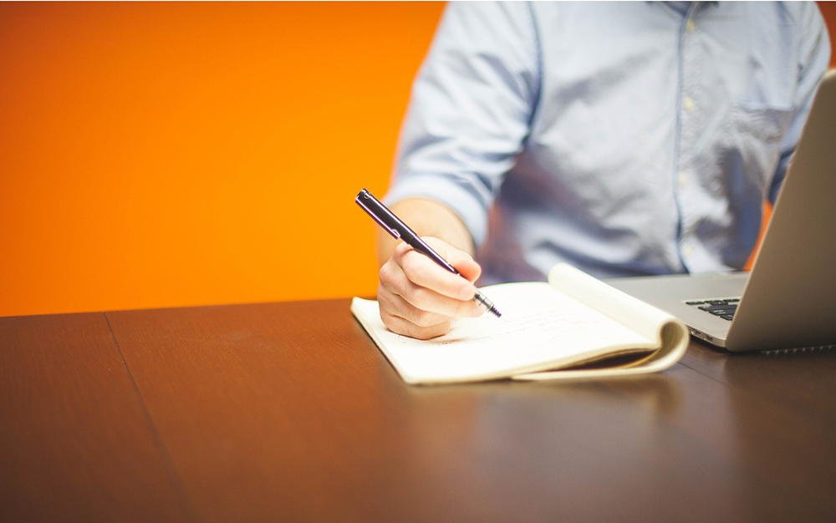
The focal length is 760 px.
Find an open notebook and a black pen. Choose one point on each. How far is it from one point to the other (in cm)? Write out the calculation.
Open notebook: pixel (539, 334), depth ≈ 54.4 cm
Black pen: pixel (411, 239), depth ≈ 54.6 cm
Offset in the image plane ≈ 11.4 cm
Depth offset = 54.6 − 54.4 = 0.2 cm
Distance = √(offset in the image plane² + depth offset²) = √(11.4² + 0.2²) = 11.4 cm
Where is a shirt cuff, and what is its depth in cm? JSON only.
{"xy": [446, 197], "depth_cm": 79.4}
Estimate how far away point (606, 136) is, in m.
0.92
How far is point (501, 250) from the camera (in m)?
0.98
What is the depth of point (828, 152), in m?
0.46
